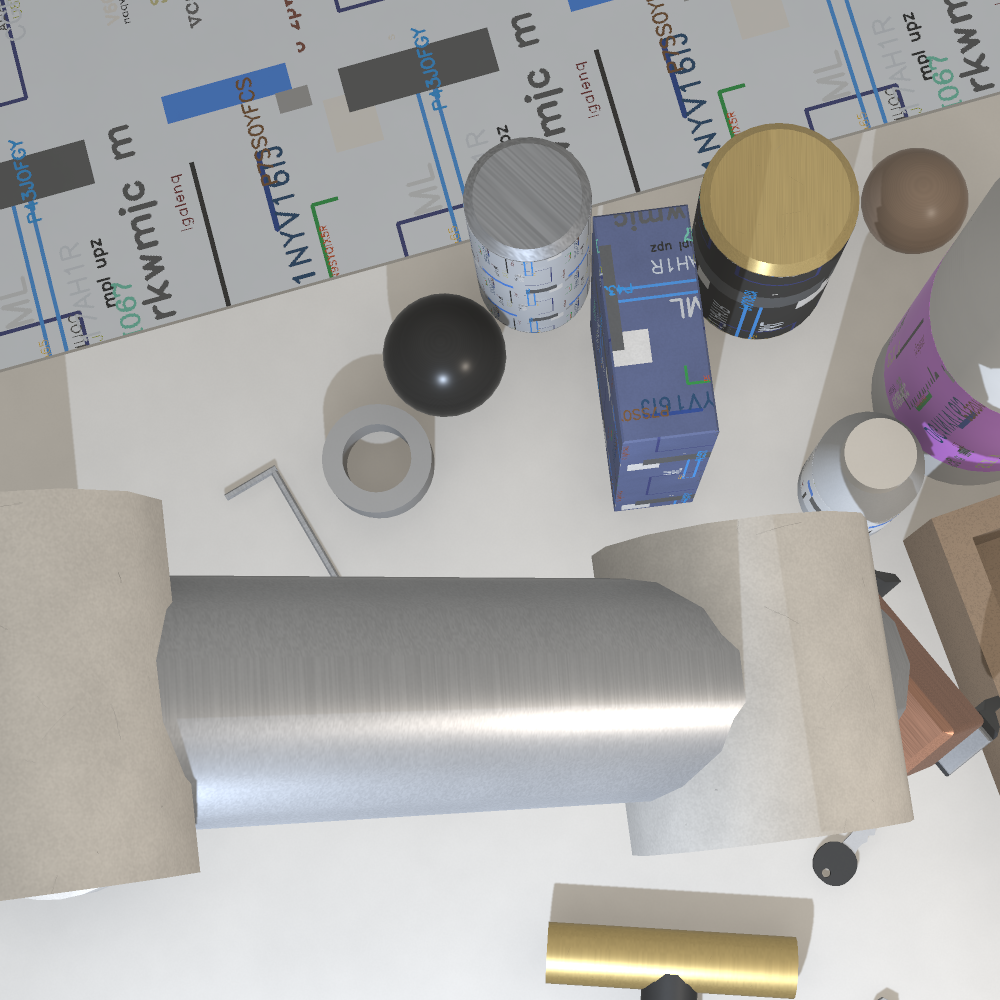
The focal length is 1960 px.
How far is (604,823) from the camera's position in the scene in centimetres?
89.7

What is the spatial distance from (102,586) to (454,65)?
122.6 centimetres

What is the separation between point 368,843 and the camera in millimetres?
899

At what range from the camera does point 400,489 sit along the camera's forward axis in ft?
2.96

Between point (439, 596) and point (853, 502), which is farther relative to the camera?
point (853, 502)

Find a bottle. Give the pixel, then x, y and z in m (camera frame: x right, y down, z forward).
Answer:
(863, 469), at (0.151, -0.013, 0.815)

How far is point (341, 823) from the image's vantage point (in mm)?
901

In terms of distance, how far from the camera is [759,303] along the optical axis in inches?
33.70

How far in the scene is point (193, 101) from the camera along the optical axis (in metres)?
1.63

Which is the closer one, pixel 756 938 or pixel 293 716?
pixel 293 716

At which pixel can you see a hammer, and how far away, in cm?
(672,961), 86.0 cm

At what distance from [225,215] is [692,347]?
934mm

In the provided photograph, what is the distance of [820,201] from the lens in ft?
2.66

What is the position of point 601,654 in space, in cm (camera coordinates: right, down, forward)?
(2.7, 4.2, 53.0)

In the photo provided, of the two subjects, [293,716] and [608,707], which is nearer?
[293,716]

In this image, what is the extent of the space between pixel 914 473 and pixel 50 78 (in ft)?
3.37

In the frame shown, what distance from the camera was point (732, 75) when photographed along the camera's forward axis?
161.0cm

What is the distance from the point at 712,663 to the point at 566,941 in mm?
351

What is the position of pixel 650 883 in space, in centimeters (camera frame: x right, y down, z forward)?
(6.8, 17.4, 89.2)
